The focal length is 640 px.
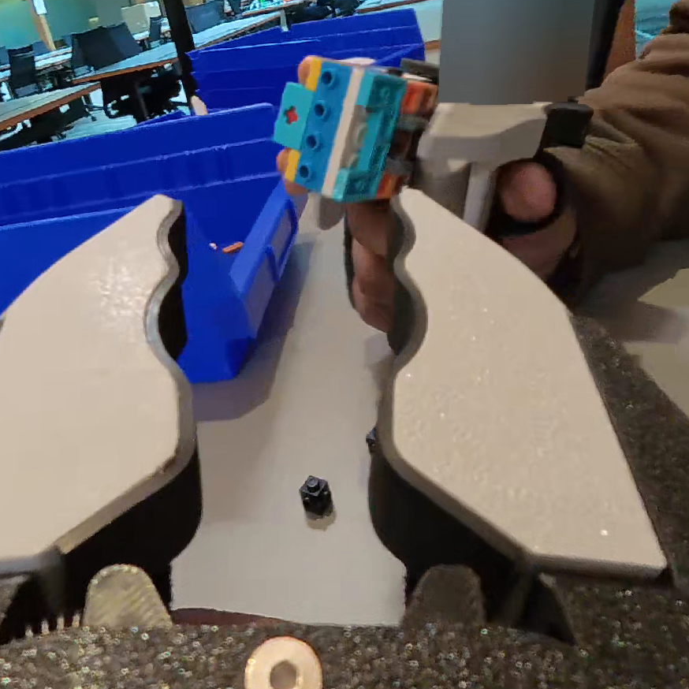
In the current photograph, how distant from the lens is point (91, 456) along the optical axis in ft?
0.239

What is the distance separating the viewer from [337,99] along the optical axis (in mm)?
147

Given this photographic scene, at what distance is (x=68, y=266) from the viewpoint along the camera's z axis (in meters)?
0.099

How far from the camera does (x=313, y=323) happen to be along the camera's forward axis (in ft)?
1.196

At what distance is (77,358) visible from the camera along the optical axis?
0.276 feet

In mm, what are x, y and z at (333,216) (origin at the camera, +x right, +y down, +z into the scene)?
(-4, -49, 226)

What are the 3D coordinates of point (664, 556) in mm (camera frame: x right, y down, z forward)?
(31, 19, 69)

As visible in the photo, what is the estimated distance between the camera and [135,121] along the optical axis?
411.2cm

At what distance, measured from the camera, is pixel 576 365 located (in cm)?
8.9

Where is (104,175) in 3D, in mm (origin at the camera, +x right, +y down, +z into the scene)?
(-189, -136, 469)

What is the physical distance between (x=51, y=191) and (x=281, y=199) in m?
0.210

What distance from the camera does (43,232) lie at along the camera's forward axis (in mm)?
276

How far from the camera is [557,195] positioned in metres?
0.258
